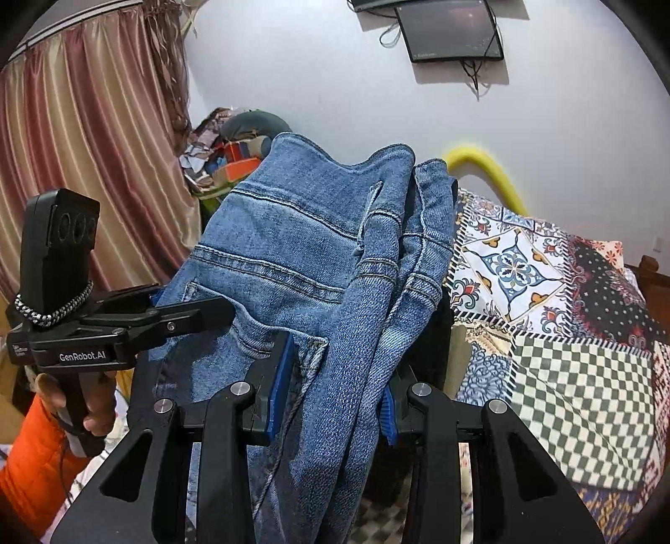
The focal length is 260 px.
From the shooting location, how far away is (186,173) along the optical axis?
1350mm

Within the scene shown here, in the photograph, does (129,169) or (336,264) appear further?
(129,169)

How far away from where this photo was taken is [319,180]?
0.547ft

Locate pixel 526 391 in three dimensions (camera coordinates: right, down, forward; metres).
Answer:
(0.207, 0.117, 0.186)

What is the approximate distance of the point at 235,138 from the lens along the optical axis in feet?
4.200

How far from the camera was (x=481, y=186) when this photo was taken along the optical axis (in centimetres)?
99.9

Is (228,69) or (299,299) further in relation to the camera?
(228,69)

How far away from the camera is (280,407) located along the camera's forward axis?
80 millimetres

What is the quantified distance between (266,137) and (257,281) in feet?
4.447

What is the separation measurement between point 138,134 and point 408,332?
5.735ft

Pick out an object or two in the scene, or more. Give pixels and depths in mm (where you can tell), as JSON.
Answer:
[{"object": "yellow foam tube", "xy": [494, 175], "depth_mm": 919}, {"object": "patchwork quilt", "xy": [565, 318]}, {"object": "wall screen", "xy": [447, 29]}]

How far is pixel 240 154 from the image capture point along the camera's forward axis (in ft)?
4.165

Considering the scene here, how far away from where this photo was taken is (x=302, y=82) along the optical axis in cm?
109.1

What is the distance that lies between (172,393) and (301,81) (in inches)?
58.26

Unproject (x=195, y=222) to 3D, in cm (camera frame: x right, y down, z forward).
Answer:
(-79.2, -34.3, 141.5)

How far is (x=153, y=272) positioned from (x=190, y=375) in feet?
4.722

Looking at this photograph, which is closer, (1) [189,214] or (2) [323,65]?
(2) [323,65]

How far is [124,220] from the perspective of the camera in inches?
42.72
